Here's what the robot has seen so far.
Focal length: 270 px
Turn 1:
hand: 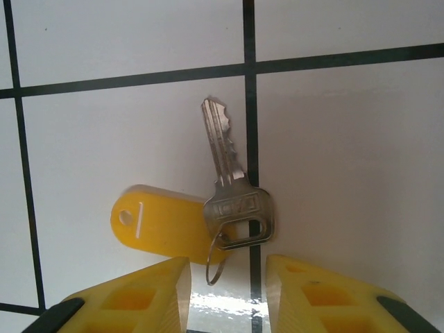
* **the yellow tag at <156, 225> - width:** 2 cm
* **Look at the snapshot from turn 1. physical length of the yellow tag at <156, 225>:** 4 cm
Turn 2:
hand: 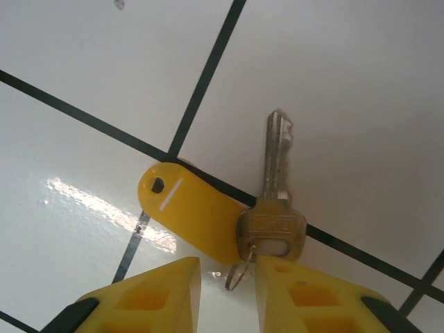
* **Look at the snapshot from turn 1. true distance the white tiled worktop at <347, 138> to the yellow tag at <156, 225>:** 7 cm
